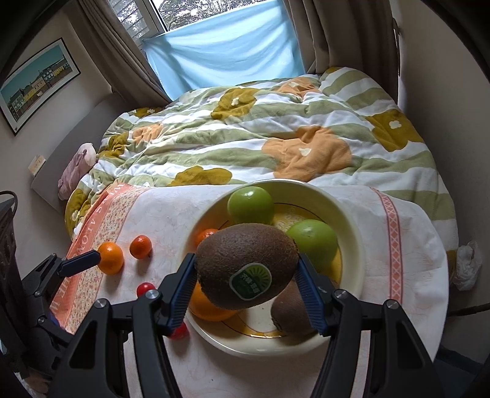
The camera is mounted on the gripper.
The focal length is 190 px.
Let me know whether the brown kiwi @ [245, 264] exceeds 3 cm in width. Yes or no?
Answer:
yes
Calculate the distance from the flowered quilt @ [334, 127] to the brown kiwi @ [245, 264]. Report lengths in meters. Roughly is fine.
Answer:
~0.60 m
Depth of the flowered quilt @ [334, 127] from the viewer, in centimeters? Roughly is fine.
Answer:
~52 cm
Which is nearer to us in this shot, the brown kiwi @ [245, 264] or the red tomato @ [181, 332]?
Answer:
the brown kiwi
